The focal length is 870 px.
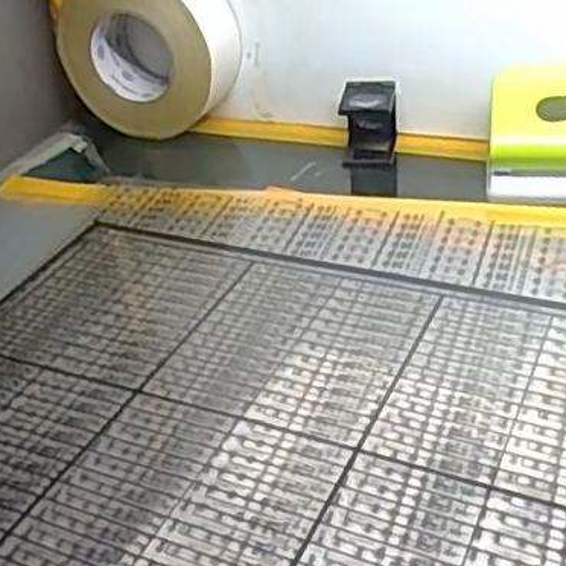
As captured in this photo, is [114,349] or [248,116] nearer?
[114,349]

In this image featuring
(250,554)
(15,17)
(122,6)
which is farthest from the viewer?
(15,17)

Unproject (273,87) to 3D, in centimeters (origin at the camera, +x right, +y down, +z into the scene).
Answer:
(-0.8, -16.6, 73.7)

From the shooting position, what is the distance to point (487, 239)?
55.6 cm

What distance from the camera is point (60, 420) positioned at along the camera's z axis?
0.444 m

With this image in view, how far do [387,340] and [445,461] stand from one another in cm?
9.5

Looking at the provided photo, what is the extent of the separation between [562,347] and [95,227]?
0.327 m

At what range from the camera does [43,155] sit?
0.751 metres

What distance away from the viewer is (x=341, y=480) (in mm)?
392

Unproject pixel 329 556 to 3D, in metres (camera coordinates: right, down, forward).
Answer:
(0.019, 0.110, 0.357)

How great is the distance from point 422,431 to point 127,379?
16.0cm

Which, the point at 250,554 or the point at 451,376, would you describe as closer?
the point at 250,554

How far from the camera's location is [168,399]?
452mm

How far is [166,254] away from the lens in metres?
0.578

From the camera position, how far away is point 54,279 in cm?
56.3

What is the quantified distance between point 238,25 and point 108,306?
0.304 m

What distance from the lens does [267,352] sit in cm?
47.6

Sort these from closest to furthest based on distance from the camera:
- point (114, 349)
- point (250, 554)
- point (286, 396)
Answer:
1. point (250, 554)
2. point (286, 396)
3. point (114, 349)

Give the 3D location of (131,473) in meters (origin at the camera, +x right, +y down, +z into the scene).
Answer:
(-0.070, 0.089, 0.407)

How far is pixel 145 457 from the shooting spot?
414 mm

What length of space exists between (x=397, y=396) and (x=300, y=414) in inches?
1.94

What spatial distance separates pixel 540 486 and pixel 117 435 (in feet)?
0.650

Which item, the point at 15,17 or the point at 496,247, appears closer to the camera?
the point at 496,247
